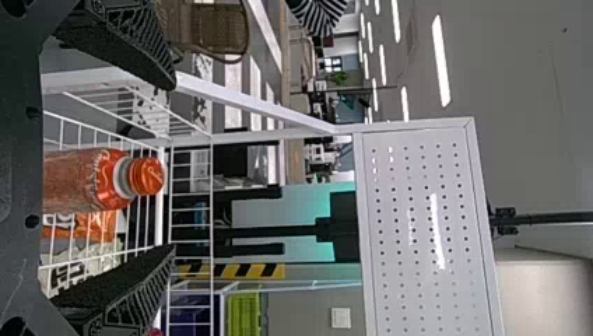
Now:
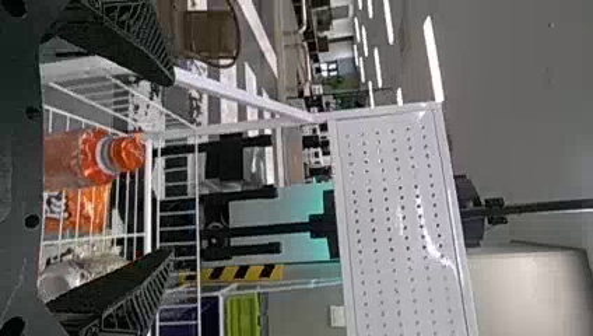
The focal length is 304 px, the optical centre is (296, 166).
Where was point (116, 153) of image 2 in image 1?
[136, 177]
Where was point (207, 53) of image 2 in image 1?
[214, 48]
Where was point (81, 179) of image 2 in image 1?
[96, 205]
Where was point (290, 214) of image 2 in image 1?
[295, 216]
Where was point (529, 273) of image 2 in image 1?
[533, 281]
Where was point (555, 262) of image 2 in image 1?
[560, 270]
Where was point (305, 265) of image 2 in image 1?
[307, 265]
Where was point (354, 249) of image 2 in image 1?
[377, 272]
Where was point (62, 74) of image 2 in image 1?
[78, 84]
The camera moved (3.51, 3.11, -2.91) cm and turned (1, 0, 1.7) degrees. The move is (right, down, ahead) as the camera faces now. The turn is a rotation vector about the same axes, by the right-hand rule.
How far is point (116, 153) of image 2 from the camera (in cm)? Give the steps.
Match in image 1: (136, 177)
Lens distortion: small
Without the rotation = (136, 177) rotated by (-1, 0, -1.7) degrees = (136, 187)
Disparity in y = 187 − 153 = 34 px
Pixels from centre = 187 − 166 = 21 px
Depth = (focal length × move down − pixels from centre × move ahead) / disparity = (304 × 3.11 − 21 × (-2.91)) / 34 = (945.44 − (-61.11)) / 34 = 1006.55 / 34 = 29.6 cm
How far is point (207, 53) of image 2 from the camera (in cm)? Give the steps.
Match in image 1: (214, 48)
Lens distortion: small
Without the rotation = (214, 48) rotated by (-1, 0, -1.7) degrees = (211, 57)
Disparity in x = 211 − 207 = 4 px, too small to triangulate
Estimated depth ≈ 185.3 cm
